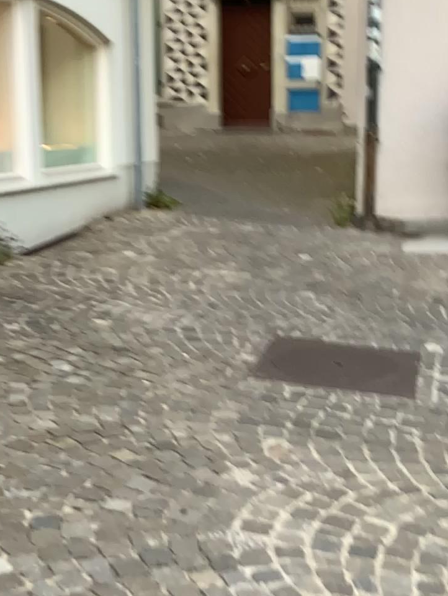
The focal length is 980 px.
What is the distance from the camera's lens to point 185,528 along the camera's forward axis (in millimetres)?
3149

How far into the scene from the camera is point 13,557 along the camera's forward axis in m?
2.85

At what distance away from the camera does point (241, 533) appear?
315 cm

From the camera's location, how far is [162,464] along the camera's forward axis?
3.68 metres

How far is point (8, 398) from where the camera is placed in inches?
168

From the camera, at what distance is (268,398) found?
4.56 meters

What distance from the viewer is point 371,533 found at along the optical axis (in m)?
3.24
